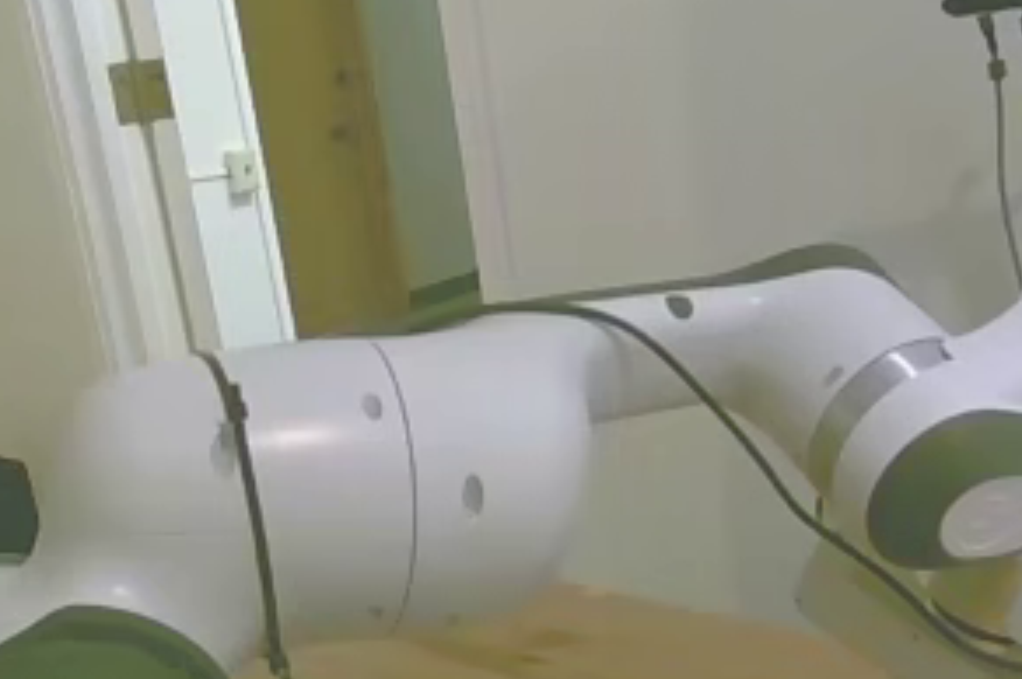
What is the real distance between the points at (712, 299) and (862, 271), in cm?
8.0
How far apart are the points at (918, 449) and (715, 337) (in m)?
0.114
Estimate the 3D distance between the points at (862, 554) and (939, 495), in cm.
18.0
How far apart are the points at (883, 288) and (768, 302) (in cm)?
5.5
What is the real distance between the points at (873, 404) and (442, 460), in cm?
21.9
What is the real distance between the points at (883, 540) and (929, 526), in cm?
2.2
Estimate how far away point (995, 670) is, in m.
0.707
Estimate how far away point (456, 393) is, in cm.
46.5
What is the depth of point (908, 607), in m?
0.734
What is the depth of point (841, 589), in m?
0.759
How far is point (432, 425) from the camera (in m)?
0.454
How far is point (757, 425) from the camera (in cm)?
66.4
